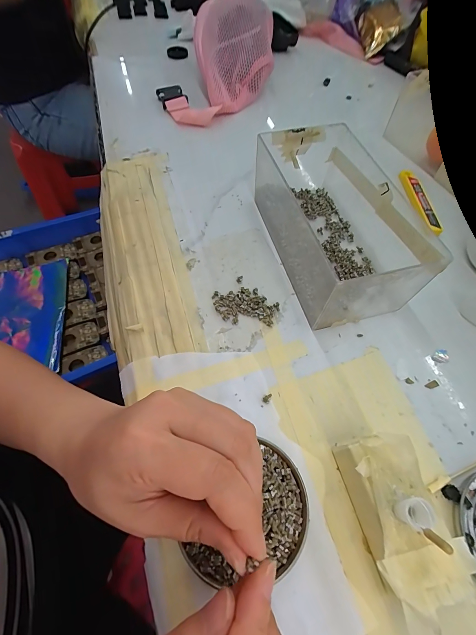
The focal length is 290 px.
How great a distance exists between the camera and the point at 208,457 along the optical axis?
129 millimetres

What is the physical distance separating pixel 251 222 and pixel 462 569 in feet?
0.980

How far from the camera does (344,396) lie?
225mm

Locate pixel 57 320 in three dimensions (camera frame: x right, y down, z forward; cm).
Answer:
(-34.2, 0.5, 55.5)

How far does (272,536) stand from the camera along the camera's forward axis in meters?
0.169

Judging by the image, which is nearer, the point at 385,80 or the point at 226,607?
the point at 226,607

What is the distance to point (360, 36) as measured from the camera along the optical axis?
0.541m

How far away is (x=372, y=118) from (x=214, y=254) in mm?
517

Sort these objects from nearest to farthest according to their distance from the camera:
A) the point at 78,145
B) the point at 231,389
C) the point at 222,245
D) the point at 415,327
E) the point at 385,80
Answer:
the point at 231,389
the point at 415,327
the point at 222,245
the point at 385,80
the point at 78,145

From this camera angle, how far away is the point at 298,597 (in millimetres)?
164

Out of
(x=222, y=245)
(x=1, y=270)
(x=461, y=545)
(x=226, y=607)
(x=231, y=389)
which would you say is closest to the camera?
(x=226, y=607)

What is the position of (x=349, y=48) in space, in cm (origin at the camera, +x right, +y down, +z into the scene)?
(21.3, -51.3, 55.8)

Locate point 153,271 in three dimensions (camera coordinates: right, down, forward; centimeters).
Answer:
(-7.8, -4.2, 26.7)

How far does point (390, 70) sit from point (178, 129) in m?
0.425

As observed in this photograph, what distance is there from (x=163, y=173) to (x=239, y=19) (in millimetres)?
291

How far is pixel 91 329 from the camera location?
1.791 ft

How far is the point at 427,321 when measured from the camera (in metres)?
0.257

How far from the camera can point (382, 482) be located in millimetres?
166

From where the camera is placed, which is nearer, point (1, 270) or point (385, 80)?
point (385, 80)

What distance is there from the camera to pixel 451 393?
22.7 centimetres

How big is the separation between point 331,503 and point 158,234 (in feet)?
0.874

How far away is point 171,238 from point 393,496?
271 mm

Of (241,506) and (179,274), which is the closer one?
(241,506)
